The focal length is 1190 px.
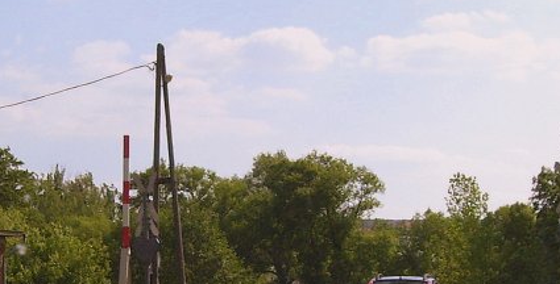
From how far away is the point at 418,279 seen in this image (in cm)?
2423

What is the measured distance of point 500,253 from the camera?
209 ft

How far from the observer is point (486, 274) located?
6113 centimetres

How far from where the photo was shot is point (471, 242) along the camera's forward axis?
60.9 m

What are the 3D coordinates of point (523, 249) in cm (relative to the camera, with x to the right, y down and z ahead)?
(1318, 584, 6553)

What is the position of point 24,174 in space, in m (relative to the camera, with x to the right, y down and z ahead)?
(-16.34, 2.06, 75.00)

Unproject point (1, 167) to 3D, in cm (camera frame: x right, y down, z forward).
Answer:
(-1741, 160, 7336)

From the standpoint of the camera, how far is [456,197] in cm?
6354

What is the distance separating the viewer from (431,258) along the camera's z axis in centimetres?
7366

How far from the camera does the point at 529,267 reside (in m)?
64.9

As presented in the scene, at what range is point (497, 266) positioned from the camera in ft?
206

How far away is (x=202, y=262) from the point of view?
67.8 metres
